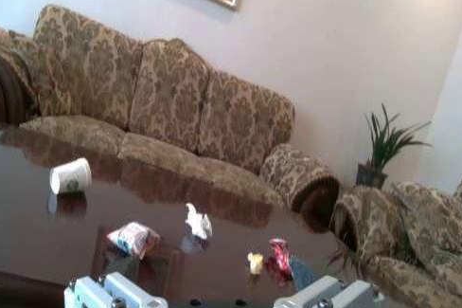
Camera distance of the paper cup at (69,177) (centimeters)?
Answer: 87.5cm
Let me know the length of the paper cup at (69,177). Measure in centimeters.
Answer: 11.3cm
